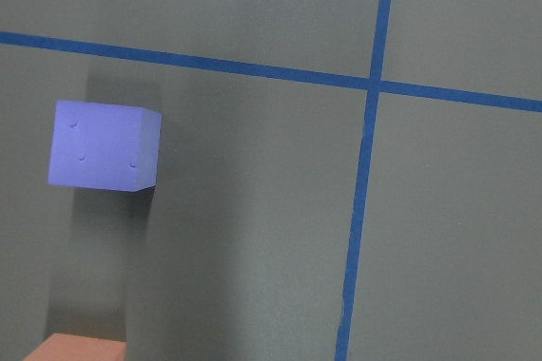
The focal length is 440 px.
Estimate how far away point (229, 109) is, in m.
0.373
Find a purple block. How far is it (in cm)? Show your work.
Pixel: (106, 144)
Opposite edges: (52, 141), (156, 151)
Apparent size = √((156 - 52)² + (151 - 141)²) = 104 px
True size ≈ 7.6 cm
Distance from the camera = focal length · true size / apparent size = 440 · 7.6 / 104 = 32.2 cm
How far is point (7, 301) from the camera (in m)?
0.363
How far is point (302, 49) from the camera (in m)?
0.376
